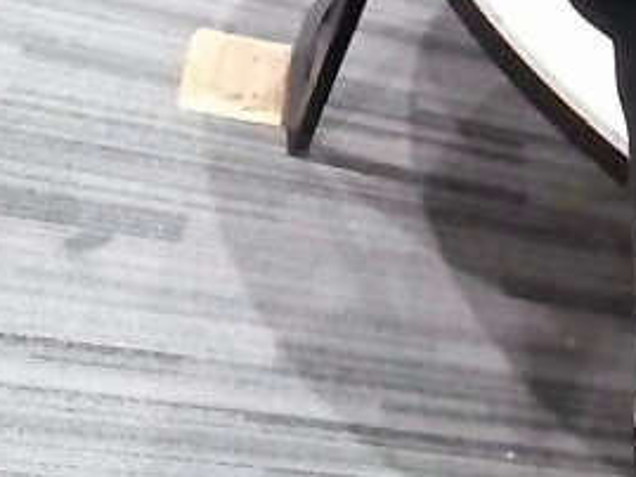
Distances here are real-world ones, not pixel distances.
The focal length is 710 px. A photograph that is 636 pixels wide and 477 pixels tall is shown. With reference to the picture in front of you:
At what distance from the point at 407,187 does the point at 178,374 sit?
0.288 m

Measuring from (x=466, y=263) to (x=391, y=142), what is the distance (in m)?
0.155

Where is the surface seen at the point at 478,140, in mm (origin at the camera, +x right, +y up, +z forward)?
(181, 110, 782)

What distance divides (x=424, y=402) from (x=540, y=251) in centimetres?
20.9

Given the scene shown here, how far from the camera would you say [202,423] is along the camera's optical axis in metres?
0.606

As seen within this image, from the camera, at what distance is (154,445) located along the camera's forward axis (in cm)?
59.3

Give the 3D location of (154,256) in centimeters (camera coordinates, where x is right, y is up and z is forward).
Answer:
(-14.1, -1.3, 65.9)

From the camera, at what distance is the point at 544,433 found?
0.646 m

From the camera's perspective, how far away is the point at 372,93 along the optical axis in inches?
30.94

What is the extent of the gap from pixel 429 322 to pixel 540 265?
0.142 m

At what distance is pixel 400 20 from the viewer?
840 mm

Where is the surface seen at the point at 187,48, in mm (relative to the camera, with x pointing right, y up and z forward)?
(-137, 204, 764)

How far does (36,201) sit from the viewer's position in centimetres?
66.3

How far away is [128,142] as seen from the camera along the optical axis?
0.703 m

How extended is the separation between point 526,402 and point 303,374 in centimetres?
20.4

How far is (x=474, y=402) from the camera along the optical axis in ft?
2.130

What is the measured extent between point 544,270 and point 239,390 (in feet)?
1.062

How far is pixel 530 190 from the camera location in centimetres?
76.2
